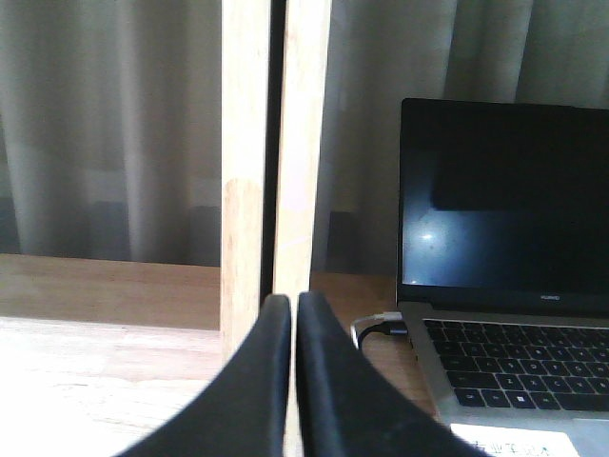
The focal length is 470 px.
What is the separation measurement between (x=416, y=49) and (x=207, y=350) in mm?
387

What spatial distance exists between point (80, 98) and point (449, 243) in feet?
1.501

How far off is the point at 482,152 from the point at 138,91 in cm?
39.8

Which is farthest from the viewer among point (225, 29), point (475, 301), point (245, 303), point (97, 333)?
point (475, 301)

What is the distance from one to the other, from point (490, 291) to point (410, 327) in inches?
4.04

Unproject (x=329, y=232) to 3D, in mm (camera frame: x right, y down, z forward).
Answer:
(50, 34, 622)

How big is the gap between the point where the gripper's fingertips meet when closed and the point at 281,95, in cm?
10.4

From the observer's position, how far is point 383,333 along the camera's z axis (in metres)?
0.438

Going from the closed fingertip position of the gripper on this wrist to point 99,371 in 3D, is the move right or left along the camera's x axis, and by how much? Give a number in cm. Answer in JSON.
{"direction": "left", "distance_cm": 15.3}

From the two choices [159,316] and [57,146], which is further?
[57,146]

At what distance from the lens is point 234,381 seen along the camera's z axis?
3.04 inches

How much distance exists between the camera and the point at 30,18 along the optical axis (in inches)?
21.22

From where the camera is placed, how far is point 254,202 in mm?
199

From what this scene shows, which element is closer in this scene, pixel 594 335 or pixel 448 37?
pixel 594 335

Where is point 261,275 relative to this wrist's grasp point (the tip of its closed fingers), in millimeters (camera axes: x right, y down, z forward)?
(-14, 1, 93)

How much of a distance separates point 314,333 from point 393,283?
45.9cm

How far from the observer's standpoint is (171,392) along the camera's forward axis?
14.09 inches

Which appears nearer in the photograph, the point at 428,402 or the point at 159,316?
the point at 428,402

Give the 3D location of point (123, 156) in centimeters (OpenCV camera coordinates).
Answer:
(-21.2, -6.4, 59.2)

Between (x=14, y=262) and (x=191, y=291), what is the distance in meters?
0.218

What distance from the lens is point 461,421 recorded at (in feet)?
1.080

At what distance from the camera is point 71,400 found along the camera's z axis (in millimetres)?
345

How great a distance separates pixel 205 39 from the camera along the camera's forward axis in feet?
1.793

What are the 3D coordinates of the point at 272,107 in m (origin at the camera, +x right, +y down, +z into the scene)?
(-0.008, -0.041, 0.191)

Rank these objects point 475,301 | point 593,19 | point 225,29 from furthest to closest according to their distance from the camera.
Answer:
point 593,19 > point 475,301 > point 225,29

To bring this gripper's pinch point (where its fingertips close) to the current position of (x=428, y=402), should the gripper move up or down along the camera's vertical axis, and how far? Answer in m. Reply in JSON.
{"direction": "down", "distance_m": 0.117}

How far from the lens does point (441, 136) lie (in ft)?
1.612
